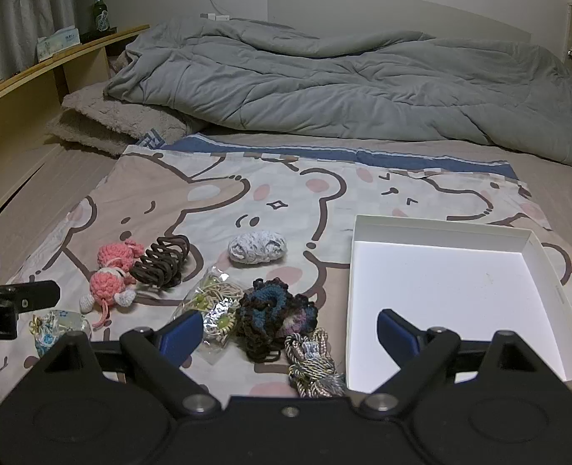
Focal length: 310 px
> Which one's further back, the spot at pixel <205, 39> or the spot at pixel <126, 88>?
the spot at pixel <205, 39>
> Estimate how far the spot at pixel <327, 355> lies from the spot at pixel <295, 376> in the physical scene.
about 0.041 m
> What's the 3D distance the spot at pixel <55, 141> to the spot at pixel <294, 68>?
about 0.825 m
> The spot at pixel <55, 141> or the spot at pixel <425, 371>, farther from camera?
the spot at pixel <55, 141>
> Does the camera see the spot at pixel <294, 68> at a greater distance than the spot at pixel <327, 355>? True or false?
true
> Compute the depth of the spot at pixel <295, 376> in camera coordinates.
about 0.301 m
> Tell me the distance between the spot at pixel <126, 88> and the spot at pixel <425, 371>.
about 0.874 m
